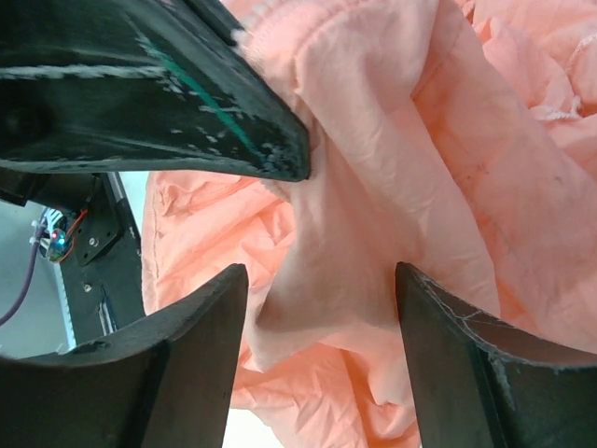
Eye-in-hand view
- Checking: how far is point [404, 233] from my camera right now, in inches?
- 4.7 inches
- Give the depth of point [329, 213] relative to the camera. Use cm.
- 10.7 centimeters
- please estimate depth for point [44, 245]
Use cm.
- 54.2 centimeters
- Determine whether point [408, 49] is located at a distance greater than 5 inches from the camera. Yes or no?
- no
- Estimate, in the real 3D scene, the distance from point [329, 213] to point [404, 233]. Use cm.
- 2.8 centimeters
